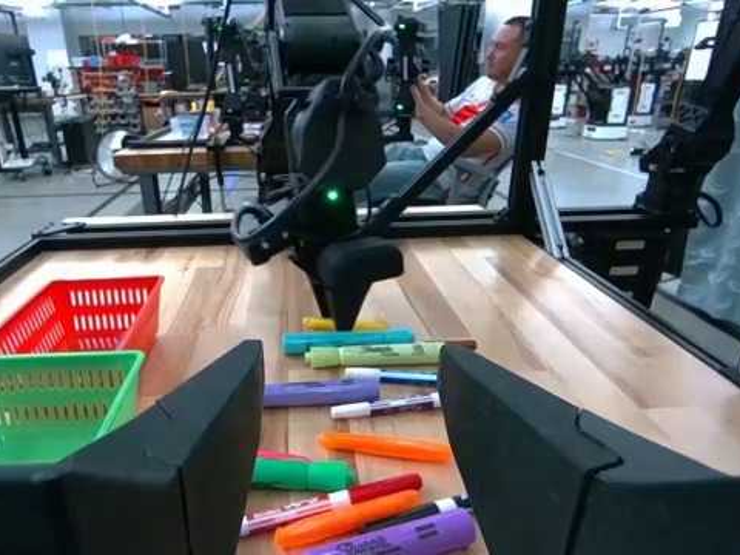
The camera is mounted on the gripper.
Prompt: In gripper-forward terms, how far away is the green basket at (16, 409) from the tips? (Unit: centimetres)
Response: 20.7 cm

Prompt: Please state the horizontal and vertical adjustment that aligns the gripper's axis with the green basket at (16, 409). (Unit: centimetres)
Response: left by 22.7 cm, down by 15.2 cm

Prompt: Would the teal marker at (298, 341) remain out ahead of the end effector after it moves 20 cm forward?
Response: yes

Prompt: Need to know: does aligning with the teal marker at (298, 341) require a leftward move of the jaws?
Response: yes

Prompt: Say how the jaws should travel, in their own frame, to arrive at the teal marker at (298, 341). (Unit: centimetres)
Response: left by 2.8 cm, down by 15.1 cm, forward by 31.6 cm

